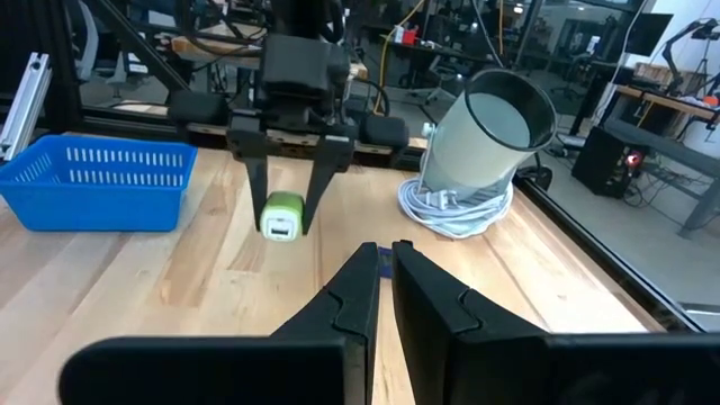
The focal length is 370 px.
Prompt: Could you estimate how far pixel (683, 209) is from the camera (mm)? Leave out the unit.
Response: 2759

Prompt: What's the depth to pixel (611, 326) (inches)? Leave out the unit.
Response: 14.1

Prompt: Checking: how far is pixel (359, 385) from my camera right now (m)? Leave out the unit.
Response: 0.049

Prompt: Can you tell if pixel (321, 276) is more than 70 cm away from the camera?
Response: no

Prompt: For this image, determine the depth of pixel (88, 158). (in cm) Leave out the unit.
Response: 40.3

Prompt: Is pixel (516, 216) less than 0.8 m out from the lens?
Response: yes

